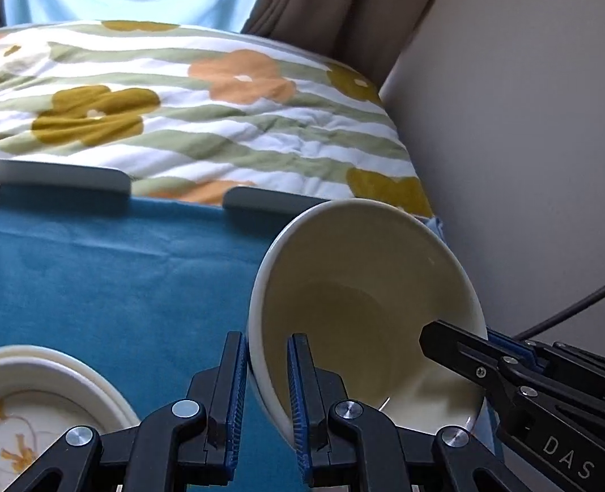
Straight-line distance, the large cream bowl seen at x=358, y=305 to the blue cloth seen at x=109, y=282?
About 250 millimetres
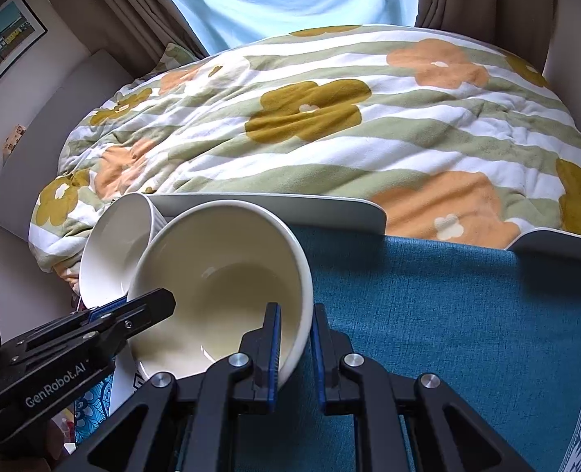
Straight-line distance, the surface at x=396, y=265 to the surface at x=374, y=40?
About 753 millimetres
